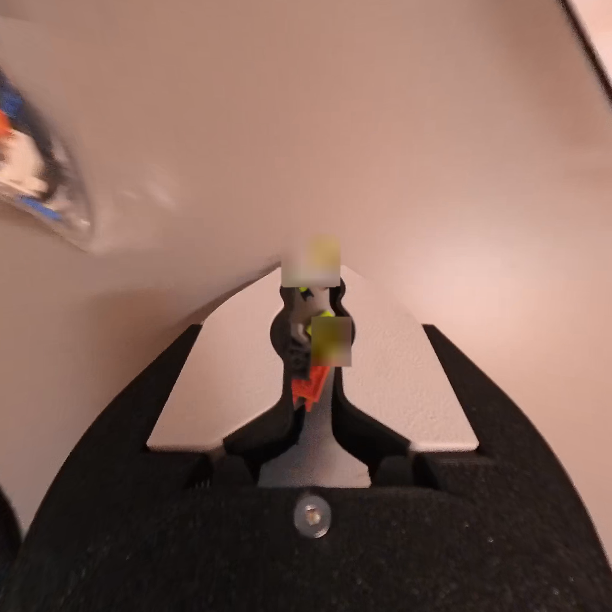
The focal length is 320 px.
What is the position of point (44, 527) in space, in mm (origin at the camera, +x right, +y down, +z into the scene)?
(-42, 36, 54)

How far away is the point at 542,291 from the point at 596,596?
0.522ft

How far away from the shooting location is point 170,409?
72 millimetres

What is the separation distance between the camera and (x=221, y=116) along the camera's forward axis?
17.1 cm

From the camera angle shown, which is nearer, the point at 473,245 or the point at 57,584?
the point at 57,584

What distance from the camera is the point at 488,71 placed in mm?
167

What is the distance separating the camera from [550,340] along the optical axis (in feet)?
0.558

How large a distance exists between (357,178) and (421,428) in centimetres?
14.1

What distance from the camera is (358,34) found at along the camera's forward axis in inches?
6.63

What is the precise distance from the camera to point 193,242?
0.173 m

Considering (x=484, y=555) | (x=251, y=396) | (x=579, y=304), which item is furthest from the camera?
(x=579, y=304)

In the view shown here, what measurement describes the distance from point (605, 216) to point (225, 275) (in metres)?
0.209

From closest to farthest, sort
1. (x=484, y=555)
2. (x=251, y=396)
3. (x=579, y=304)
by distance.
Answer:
1. (x=484, y=555)
2. (x=251, y=396)
3. (x=579, y=304)

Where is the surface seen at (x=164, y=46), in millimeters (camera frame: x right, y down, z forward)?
(-78, -144, 171)

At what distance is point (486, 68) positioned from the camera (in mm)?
167

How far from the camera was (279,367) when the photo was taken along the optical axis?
82 mm

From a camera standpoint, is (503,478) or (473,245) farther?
(473,245)

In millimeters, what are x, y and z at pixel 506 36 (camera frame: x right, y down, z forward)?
(111, -149, 166)

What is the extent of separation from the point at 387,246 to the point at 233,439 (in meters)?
0.134

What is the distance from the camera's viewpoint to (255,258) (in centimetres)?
17.3

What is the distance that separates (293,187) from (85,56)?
0.136 m

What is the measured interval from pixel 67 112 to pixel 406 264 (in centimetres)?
20.4

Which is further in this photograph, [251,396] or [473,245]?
[473,245]
